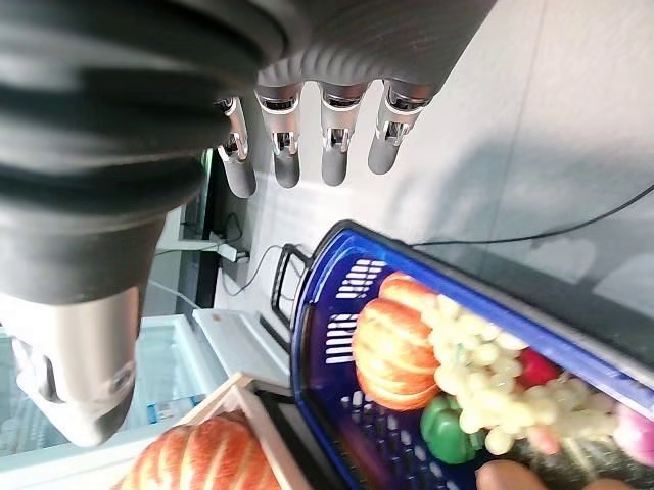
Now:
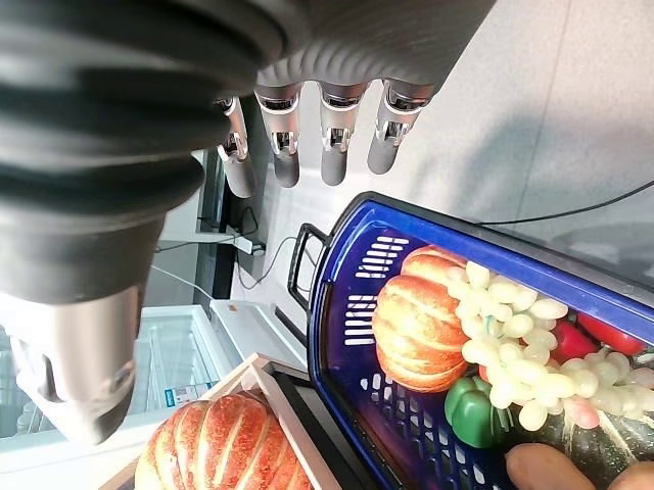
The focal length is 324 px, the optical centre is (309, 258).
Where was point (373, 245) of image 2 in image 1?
[353, 268]
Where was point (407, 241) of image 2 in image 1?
[385, 264]
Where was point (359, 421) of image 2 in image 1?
[339, 441]
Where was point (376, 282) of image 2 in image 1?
[356, 301]
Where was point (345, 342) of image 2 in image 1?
[327, 361]
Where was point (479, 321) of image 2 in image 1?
[450, 348]
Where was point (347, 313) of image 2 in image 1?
[329, 333]
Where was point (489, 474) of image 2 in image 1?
[463, 487]
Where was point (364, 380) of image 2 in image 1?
[345, 398]
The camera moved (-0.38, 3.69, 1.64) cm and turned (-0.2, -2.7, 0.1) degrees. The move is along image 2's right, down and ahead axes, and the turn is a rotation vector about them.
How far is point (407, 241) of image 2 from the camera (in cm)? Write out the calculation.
In image 1: (385, 264)
Lens distortion: small
With the camera's turn undone = (385, 264) rotated by (0.2, 2.7, -0.1) degrees = (401, 263)
Shift in y = 263 - 241 = 22 px
Pixels from centre = 263 - 258 = 5 px
Depth = (focal length * move down - pixels from centre * move ahead) / shift = (324 * 3.69 - 5 * 1.64) / 22 = (1195.56 - 8.2) / 22 = 1187.36 / 22 = 54.0 cm
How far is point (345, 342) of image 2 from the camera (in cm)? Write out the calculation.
In image 1: (327, 361)
Lens distortion: small
With the camera's turn undone = (327, 361) rotated by (0.2, 2.7, -0.1) degrees = (343, 360)
Shift in y = 360 - 342 = 18 px
Pixels from centre = 360 - 258 = 102 px
Depth = (focal length * move down - pixels from centre * move ahead) / shift = (324 * 3.69 - 102 * 1.64) / 18 = (1195.56 - 167.28) / 18 = 1028.28 / 18 = 57.1 cm
